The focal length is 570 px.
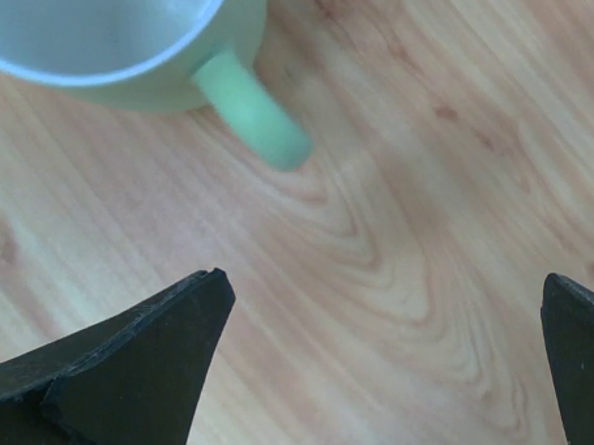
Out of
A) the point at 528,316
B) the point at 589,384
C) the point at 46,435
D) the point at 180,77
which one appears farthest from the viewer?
the point at 528,316

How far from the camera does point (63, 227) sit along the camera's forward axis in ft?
0.815

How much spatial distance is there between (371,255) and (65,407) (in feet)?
0.557

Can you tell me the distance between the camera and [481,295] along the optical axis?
0.237 m

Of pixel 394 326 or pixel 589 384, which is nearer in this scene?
pixel 589 384

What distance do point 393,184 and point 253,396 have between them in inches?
4.26

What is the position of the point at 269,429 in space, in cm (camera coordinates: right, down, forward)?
(-1.1, 8.9, 24.6)

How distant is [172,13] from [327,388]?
16.9cm

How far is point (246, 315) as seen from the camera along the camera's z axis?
0.803ft

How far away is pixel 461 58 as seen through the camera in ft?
0.765

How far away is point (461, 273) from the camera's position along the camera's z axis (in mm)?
237

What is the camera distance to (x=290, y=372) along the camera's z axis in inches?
9.62

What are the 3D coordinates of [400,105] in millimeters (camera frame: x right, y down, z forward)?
(44, -50, 236)

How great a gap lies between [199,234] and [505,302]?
135mm

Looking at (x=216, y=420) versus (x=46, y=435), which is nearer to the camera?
(x=46, y=435)

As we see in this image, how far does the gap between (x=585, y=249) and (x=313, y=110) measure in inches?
5.25

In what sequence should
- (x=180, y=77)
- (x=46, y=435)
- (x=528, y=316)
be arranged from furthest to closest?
(x=528, y=316) → (x=180, y=77) → (x=46, y=435)

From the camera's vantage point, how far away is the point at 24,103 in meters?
0.247

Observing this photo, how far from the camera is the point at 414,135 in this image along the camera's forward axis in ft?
0.775

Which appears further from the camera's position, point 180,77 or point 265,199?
point 265,199

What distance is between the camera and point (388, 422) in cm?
24.2

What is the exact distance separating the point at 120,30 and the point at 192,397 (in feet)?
0.544

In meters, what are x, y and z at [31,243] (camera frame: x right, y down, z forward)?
(-0.107, 0.009, 0.250)
